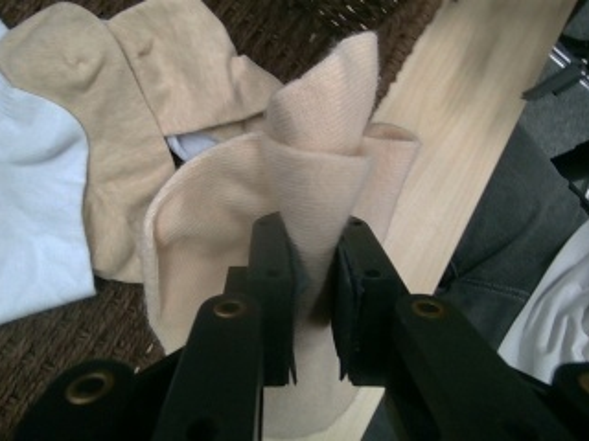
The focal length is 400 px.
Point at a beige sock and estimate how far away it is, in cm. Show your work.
Pixel: (207, 89)
Edge pixels: (142, 87), (231, 42)
Size in pixels = sqrt((231 - 142)^2 + (87 - 42)^2) = 100 px
Physical size ≈ 6.0 cm
Depth = focal length * physical size / size in pixels = 400 * 6.0 / 100 = 24.0 cm
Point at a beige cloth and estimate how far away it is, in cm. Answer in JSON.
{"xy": [319, 169], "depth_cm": 8.7}
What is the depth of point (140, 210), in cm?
24.4
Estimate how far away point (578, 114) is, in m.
1.157
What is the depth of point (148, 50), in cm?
23.9
